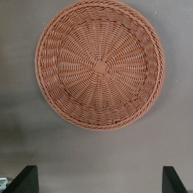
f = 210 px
### Alignment to the basket at (100, 64), two components please: lateral and vertical. No need to be exact.
left 3 centimeters, then up 8 centimeters

### gripper pushed 80 centimeters where it points... still short of the basket at (100, 64)?
no

